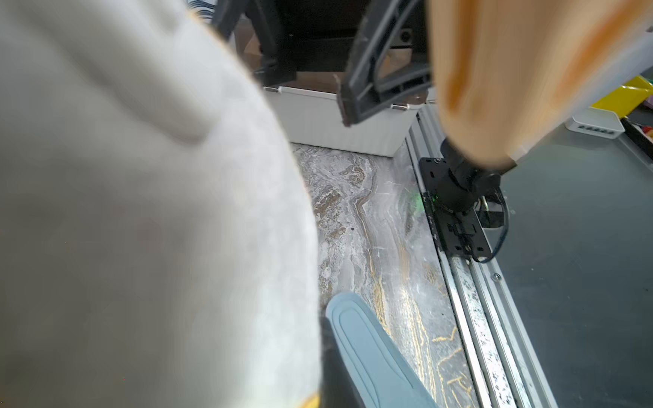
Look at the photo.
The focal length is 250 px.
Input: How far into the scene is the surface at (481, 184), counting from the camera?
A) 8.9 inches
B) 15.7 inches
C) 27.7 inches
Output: B)
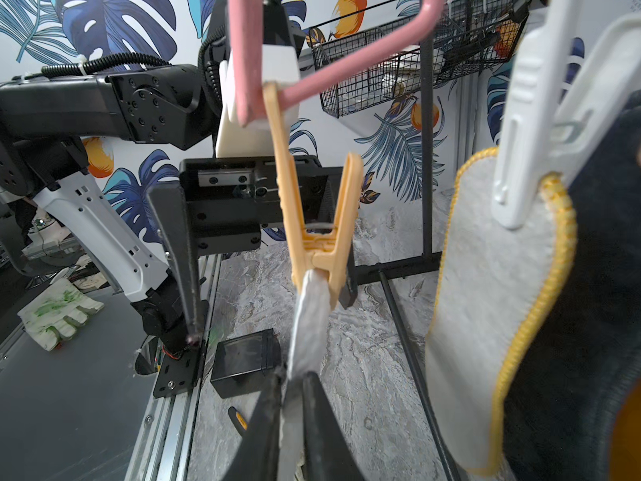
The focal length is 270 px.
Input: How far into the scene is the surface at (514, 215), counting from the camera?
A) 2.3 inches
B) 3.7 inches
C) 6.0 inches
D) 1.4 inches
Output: B)
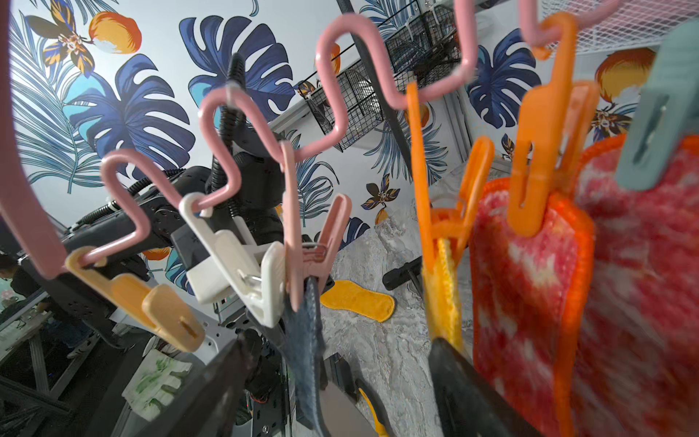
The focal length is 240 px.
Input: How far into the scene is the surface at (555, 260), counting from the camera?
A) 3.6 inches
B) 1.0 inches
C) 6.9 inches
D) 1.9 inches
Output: A)
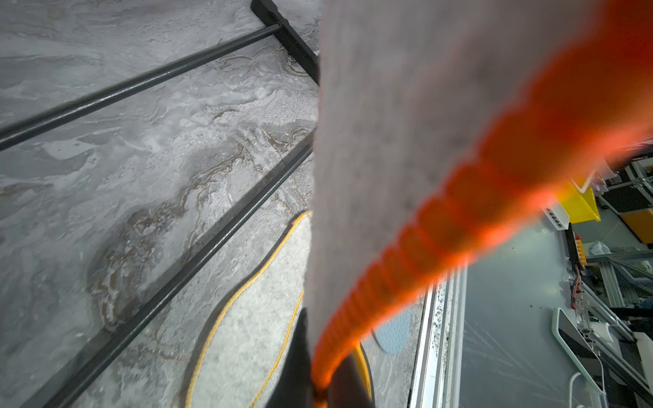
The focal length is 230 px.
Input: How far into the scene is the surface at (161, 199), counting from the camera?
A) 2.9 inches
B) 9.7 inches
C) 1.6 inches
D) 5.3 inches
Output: B)
